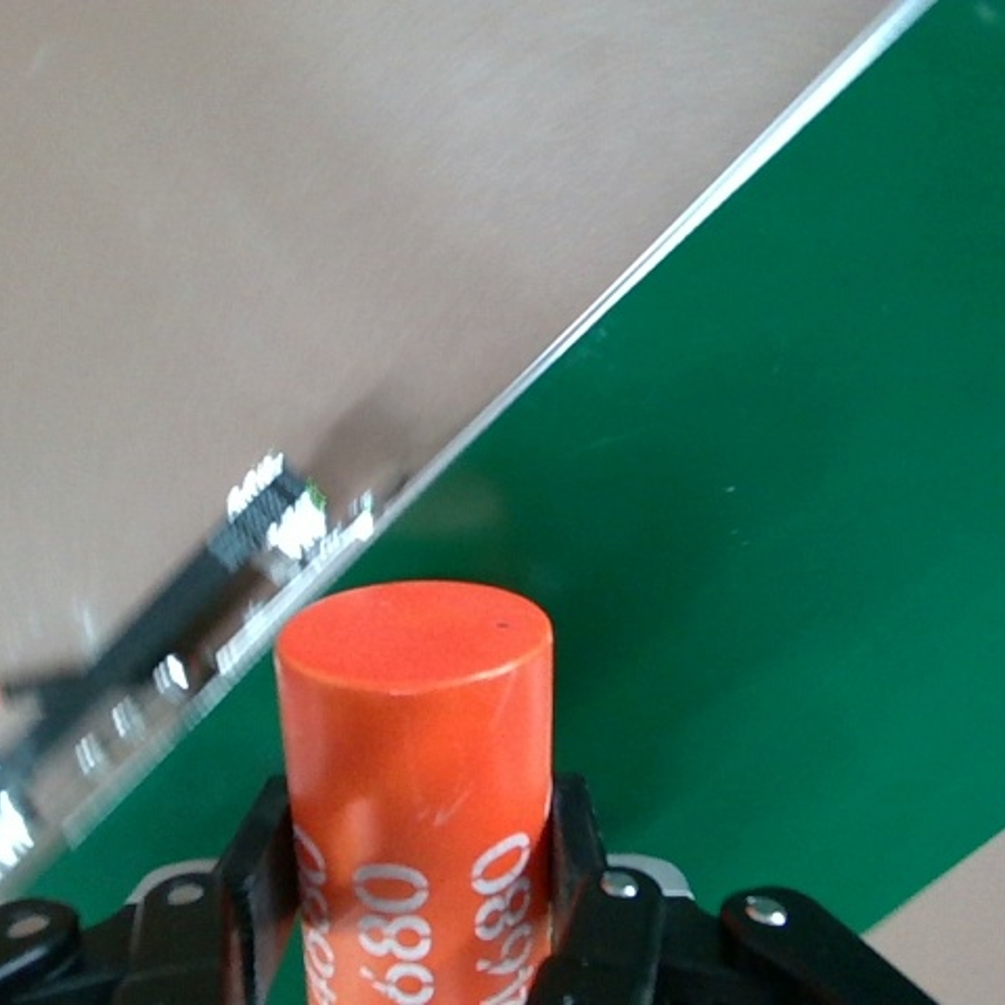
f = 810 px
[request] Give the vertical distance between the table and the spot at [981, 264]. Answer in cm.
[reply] 6.9
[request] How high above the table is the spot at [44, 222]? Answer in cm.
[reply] 0.0
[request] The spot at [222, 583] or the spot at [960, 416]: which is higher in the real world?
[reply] spot at [960, 416]
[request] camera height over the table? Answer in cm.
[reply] 22.9
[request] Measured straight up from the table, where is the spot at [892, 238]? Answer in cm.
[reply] 6.9
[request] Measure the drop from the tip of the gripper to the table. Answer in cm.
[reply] 8.5
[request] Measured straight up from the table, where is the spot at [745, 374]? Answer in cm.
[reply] 6.9
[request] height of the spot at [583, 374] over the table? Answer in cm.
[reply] 6.9
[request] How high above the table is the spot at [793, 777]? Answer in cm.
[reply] 7.0
